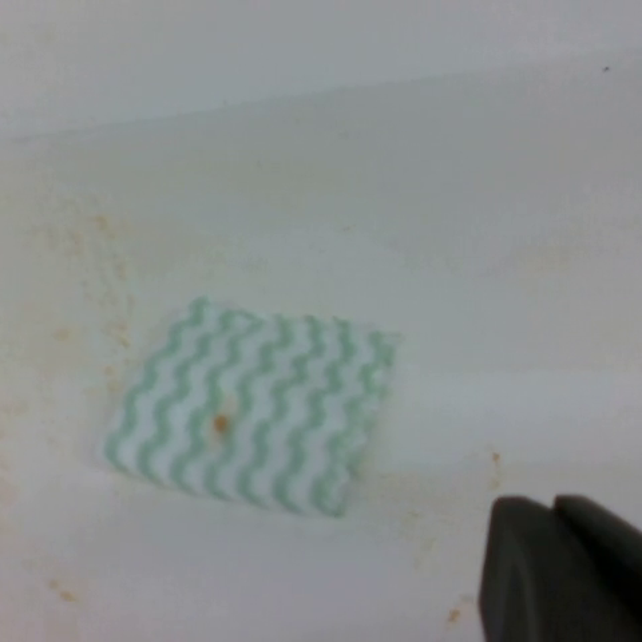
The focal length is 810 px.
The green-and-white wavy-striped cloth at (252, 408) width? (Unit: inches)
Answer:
4.0 inches
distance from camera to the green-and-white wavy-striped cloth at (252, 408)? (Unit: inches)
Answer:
13.3 inches
